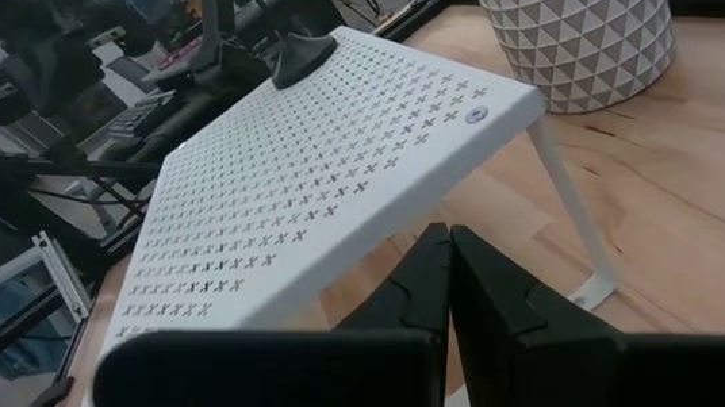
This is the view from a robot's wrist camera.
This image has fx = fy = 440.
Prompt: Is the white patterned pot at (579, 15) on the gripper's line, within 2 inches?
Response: Nope.

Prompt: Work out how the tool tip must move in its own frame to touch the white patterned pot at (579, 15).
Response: Right 4.3 inches, up 1.9 inches, forward 9.1 inches.

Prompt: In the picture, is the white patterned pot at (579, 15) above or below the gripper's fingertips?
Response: Above.

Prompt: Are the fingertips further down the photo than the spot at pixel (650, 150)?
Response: Yep.

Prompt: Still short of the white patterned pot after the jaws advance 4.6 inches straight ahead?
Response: Yep.

